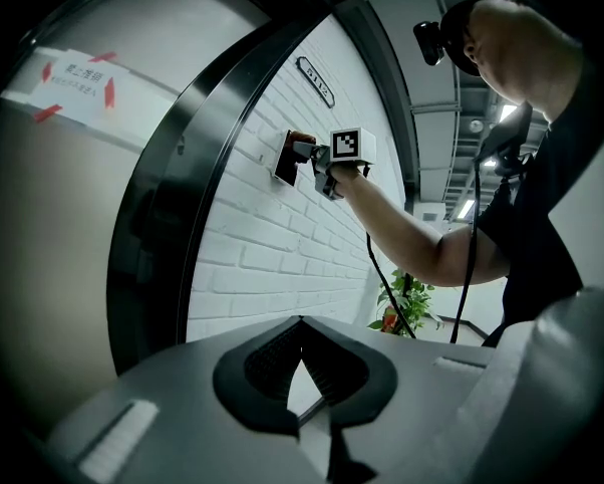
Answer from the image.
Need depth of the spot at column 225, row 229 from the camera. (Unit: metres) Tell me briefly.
Along the camera's viewing axis, the spot at column 225, row 229 is 0.307m out.

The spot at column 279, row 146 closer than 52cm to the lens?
yes

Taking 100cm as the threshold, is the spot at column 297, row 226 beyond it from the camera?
no

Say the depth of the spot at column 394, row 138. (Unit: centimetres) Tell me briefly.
The camera sees the spot at column 394, row 138 at a depth of 216.2cm.

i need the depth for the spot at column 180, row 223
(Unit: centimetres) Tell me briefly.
In camera coordinates, the spot at column 180, row 223 has a depth of 20.6cm.

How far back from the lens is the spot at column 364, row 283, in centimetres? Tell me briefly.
The spot at column 364, row 283 appears at a camera distance of 115.0cm.

